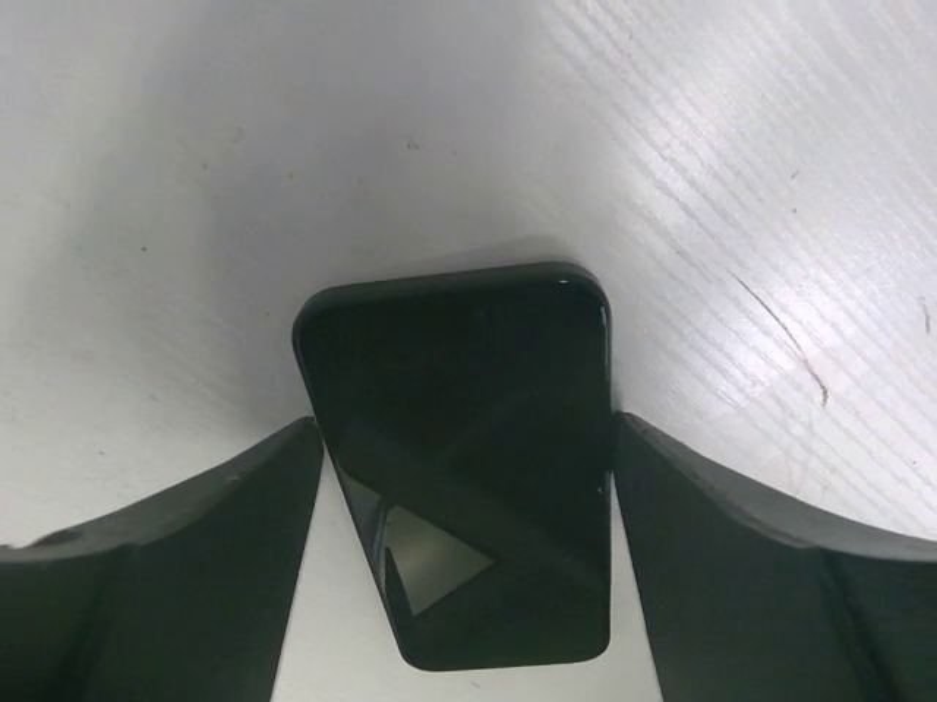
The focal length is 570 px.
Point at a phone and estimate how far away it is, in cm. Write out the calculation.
Pixel: (460, 386)
Edge pixels: (339, 481), (609, 458)
Apparent size = sqrt((609 - 339)^2 + (481 - 458)^2) = 271 px
Real size: about 7.0 cm
Distance = focal length * real size / apparent size = 570 * 7.0 / 271 = 14.7 cm
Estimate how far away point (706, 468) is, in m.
0.103
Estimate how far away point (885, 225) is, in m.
0.122
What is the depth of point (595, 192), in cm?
11.8
